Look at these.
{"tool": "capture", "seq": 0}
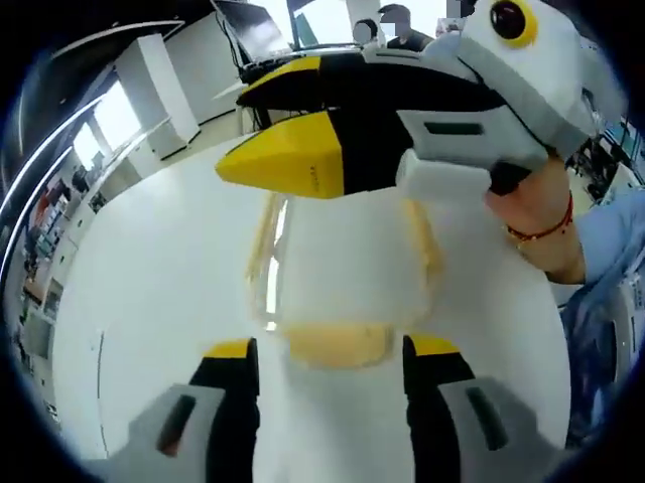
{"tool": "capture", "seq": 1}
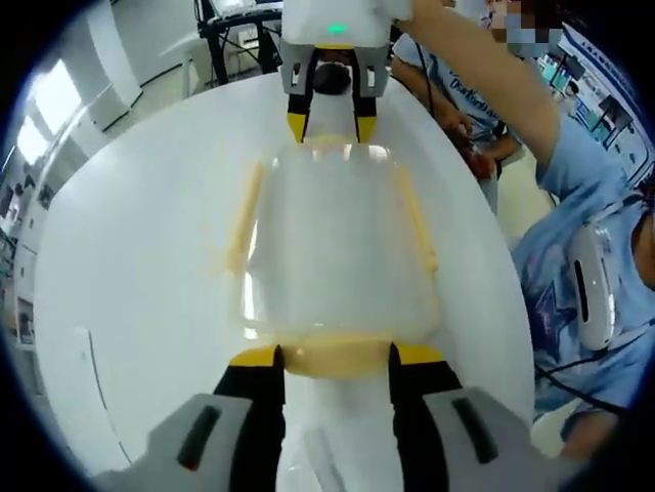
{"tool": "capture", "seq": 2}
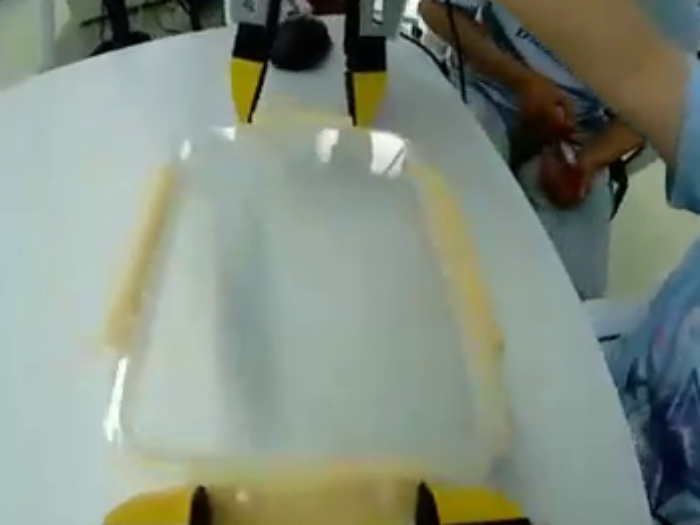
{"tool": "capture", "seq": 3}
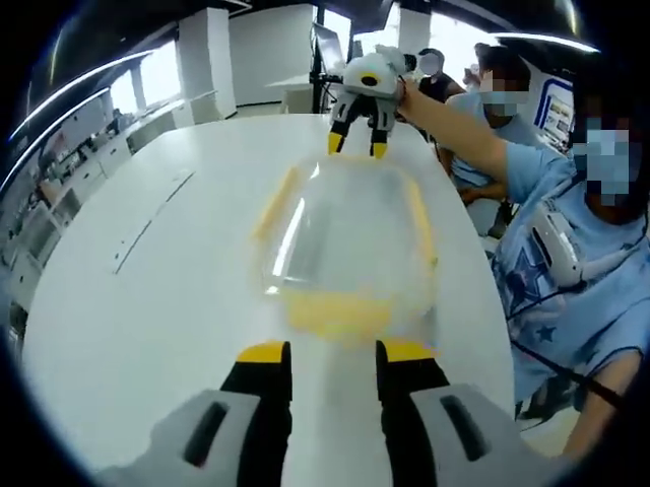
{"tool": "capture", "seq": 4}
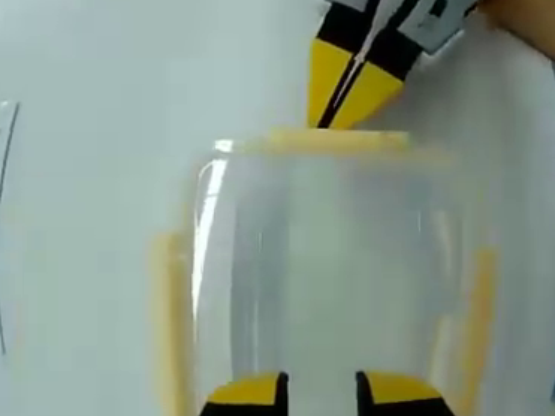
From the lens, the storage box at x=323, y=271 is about 0.199 m away.
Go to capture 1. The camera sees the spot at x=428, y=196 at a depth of 0.212 m.
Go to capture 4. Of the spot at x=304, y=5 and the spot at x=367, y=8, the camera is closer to the spot at x=367, y=8.
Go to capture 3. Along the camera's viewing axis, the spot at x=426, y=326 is 0.190 m out.
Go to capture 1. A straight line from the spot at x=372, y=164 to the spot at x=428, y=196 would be 0.071 m long.
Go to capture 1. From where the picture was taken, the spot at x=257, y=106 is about 0.267 m away.
